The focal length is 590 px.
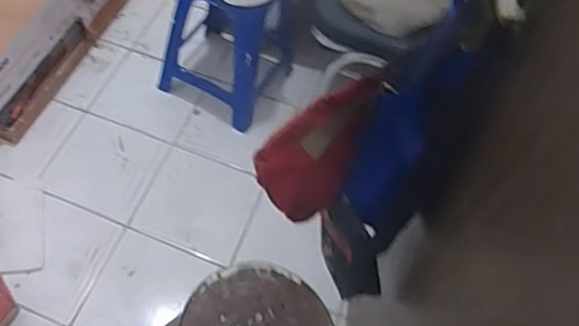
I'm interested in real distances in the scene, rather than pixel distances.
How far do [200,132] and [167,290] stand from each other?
51.3 centimetres

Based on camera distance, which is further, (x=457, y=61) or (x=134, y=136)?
(x=134, y=136)

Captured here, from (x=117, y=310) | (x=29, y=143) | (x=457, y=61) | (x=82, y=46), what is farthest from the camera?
(x=82, y=46)

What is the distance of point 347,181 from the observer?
3.425ft

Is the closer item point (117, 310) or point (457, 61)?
point (457, 61)

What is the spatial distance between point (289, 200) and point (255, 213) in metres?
0.578

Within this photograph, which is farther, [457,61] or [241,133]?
[241,133]

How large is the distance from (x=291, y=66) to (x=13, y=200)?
0.950m

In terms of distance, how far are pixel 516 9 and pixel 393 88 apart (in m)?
0.260

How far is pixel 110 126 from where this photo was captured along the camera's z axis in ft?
5.717

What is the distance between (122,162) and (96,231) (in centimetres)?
23.8

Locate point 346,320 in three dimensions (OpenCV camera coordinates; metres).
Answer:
(0.131, 0.382, 1.511)

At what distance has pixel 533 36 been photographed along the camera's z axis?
2.513 feet

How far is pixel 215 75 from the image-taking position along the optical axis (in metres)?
2.011

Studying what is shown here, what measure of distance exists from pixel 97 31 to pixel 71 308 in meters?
0.946

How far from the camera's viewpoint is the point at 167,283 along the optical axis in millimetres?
1484

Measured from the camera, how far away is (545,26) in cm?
73.2

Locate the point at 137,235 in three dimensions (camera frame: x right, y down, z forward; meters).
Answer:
(-0.408, 0.194, 1.557)

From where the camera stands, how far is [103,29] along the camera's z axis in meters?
1.928

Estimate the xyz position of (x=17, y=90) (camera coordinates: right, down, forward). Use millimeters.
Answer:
(-788, -207, 1610)

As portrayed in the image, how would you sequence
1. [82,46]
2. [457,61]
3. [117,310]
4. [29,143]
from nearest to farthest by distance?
[457,61]
[117,310]
[29,143]
[82,46]

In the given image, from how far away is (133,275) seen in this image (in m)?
1.490

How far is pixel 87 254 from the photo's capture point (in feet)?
4.937
